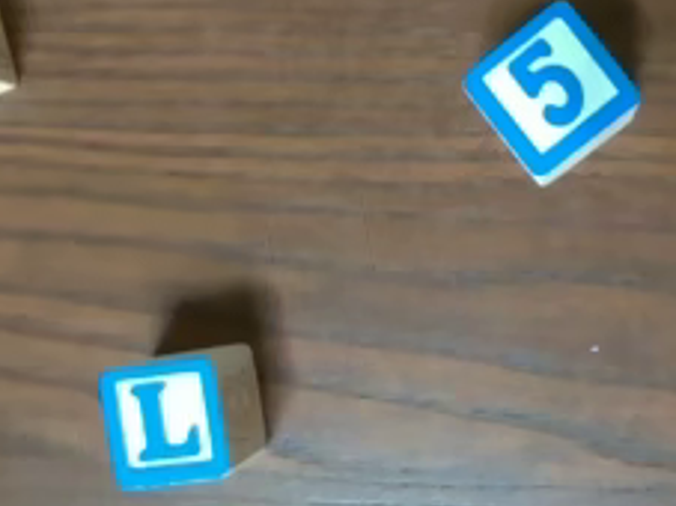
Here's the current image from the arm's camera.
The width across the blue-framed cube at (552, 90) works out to 30 millimeters.
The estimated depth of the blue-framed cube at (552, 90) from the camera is 218 millimeters.
